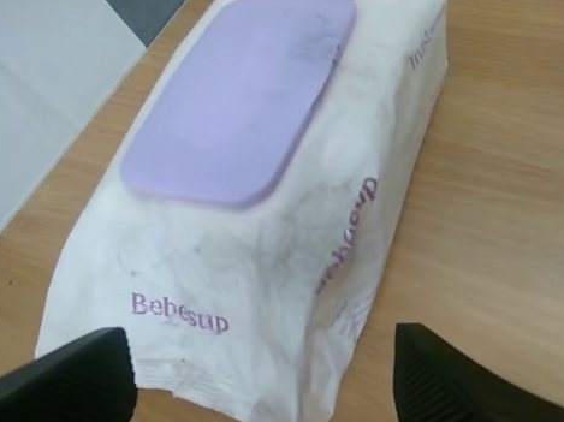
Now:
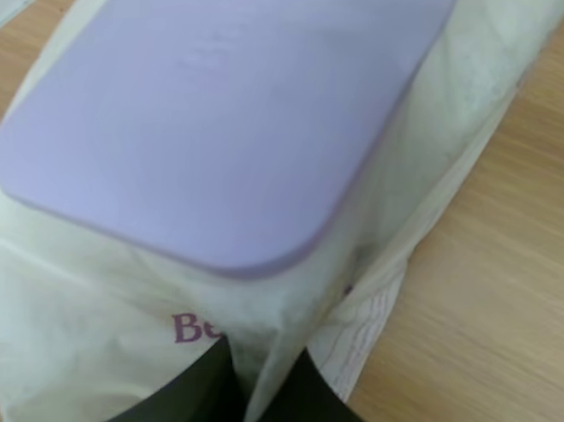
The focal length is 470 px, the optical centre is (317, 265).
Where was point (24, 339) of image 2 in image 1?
hidden
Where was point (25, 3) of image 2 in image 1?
[80, 132]
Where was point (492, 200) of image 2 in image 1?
[403, 223]
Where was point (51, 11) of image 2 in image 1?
[95, 135]
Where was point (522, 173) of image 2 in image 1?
[428, 198]
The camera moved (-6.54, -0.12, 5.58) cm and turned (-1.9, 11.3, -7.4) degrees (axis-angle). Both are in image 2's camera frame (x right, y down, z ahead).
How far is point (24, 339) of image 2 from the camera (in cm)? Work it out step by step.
Same point in image 1: hidden, so can't triangulate
Estimated depth ≈ 14.7 cm
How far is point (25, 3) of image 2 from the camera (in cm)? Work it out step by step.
Same point in image 1: (80, 132)
Lens distortion: small
With the camera's turn undone = (80, 132) rotated by (1.9, -11.3, 7.4) degrees = (-30, 56)
Shift in x = -30 - 25 = -55 px
Pixels from centre = -30 - 317 = -347 px
Depth = (focal length · move right - pixels from centre · move ahead) / shift = (470 · (-6.54) - (-347) · 5.58) / (-55) = (-3073.8 - (-1936.26)) / (-55) = -1137.54 / (-55) = 20.7 cm
